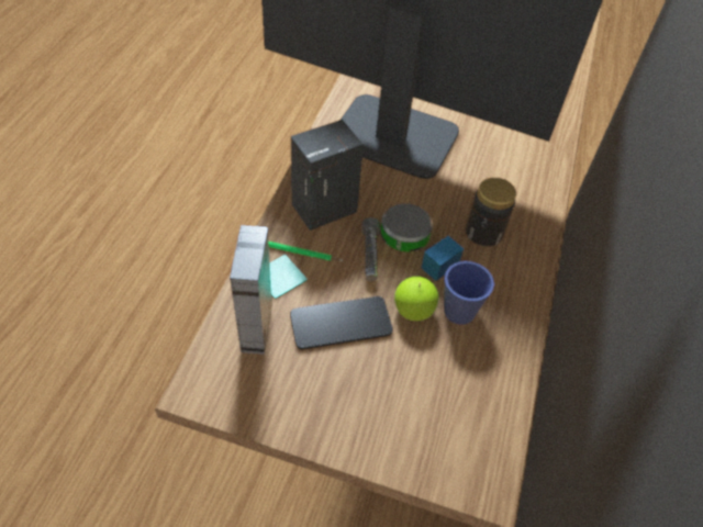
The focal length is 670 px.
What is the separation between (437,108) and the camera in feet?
4.450

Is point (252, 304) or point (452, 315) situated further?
point (452, 315)

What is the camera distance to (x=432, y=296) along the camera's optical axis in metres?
1.001

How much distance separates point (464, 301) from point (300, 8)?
0.591 meters

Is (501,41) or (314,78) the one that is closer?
(501,41)

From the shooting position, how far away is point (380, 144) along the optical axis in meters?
1.266

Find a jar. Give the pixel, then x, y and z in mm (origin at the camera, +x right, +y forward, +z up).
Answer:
(491, 211), at (221, 1067, 82)

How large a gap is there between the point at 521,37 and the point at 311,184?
393 mm

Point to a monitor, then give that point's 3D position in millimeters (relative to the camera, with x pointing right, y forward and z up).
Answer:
[438, 65], at (147, 1135, 333)

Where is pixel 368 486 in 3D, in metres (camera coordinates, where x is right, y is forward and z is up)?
(0.023, 0.893, -0.296)

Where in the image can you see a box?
(325, 174)

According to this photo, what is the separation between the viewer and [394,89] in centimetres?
117.6

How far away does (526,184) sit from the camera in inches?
48.61

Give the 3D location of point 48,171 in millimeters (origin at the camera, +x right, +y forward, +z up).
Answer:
(-1100, 2440, 334)

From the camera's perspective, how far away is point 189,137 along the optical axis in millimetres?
2592

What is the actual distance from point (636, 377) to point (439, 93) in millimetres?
580

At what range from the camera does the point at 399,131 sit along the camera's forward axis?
124.0 centimetres

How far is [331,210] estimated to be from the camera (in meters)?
1.126

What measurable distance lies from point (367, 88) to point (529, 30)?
1.417 ft

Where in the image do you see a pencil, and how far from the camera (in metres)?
(303, 251), 1.098 metres

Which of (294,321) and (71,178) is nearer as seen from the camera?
(294,321)
